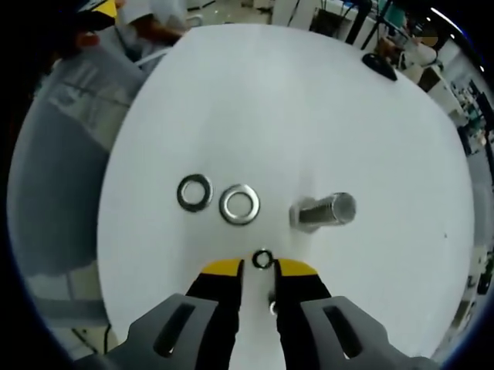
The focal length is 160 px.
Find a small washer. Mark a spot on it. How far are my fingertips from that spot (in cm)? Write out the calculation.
Where the fingertips would meet: pixel (256, 262), depth ≈ 12.5 cm
Small washer: pixel (262, 258), depth ≈ 12.7 cm
Forward = object depth - fingertip depth = 12.7 - 12.5 = 0.2 cm
Right of the fingertips ≈ 0.5 cm
Down from the fingertips ≈ -0.3 cm
Straight-line distance = sqrt(forward^2 + right^2 + down^2) = sqrt(0.2^2 + 0.5^2 + (-0.3)^2) = 0.6 cm
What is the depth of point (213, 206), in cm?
13.7
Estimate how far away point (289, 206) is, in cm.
13.7
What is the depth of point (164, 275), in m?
0.120
